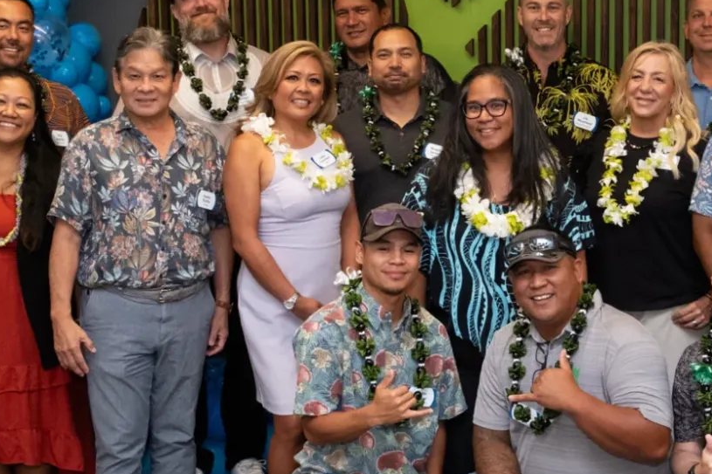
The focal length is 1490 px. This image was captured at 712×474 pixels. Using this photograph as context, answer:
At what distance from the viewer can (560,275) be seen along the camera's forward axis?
351cm

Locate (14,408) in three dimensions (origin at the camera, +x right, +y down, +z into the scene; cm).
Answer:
(-97, 50, 441)

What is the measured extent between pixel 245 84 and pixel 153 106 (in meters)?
0.90

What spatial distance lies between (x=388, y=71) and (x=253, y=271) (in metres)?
0.69

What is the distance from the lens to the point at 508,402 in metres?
3.65

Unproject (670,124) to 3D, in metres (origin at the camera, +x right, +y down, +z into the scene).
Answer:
(0.90, -0.32, 4.20)

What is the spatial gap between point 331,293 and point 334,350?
0.74m

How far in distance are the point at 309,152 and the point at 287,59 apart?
28 centimetres

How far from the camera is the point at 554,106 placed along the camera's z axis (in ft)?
15.5

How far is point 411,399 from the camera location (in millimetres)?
3614

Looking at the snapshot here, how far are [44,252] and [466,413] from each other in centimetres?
132

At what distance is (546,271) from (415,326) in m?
0.44

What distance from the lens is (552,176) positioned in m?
3.96

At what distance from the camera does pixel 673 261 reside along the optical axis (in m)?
4.15

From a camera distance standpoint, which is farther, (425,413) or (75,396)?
(75,396)

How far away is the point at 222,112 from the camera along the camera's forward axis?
500 centimetres

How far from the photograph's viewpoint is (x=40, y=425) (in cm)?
446

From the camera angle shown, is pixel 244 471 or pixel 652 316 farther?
pixel 244 471

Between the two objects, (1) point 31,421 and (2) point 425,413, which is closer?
(2) point 425,413

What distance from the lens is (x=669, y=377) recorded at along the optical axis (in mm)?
3780

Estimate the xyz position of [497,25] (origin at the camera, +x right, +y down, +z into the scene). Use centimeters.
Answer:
(52, -78, 549)
